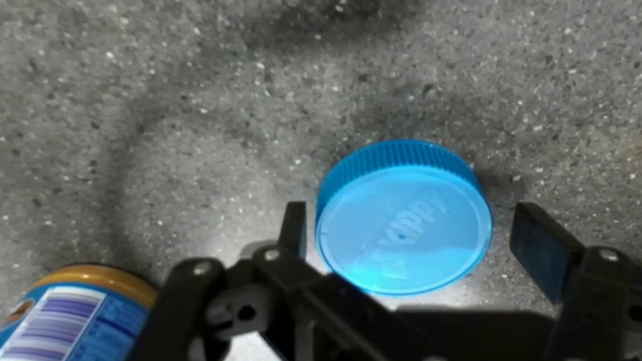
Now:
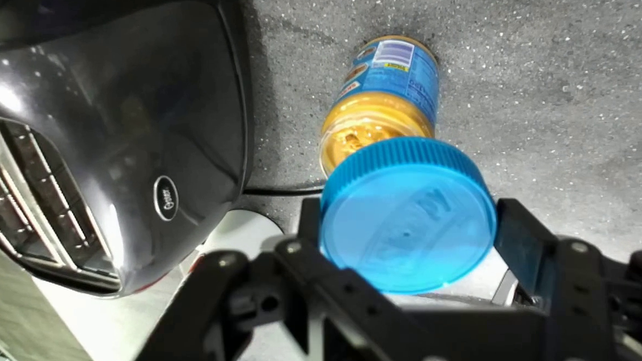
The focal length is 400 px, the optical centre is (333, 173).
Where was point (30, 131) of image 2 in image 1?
out of view
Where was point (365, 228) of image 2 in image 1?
moved
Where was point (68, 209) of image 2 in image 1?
out of view
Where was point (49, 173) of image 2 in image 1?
out of view
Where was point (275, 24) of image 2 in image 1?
out of view
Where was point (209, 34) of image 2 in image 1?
out of view
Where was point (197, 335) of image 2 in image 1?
on the gripper
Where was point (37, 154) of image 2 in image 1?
out of view
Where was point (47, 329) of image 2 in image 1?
out of view
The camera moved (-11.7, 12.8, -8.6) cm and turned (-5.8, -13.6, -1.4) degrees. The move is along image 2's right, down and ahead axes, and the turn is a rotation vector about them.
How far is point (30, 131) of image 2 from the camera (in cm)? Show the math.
Same point in image 1: out of view, so can't triangulate
Depth: about 23.1 cm
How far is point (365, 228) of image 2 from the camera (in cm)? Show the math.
Same point in image 1: it moved, so can't triangulate
Depth: about 16.1 cm
